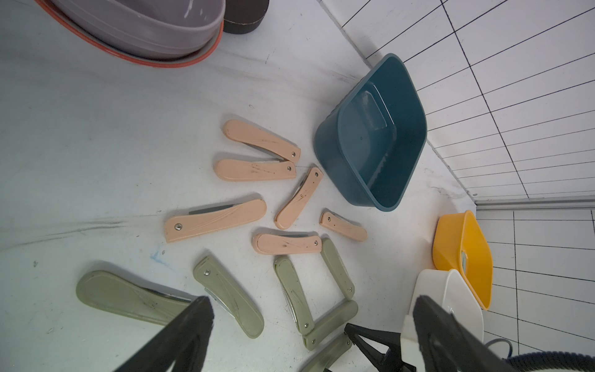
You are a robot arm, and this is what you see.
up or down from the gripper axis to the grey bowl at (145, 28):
Up.
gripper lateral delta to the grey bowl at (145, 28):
10 centimetres left.
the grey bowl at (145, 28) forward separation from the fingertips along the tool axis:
9 centimetres.
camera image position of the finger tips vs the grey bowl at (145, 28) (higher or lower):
Lower.
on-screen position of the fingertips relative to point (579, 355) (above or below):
Above.
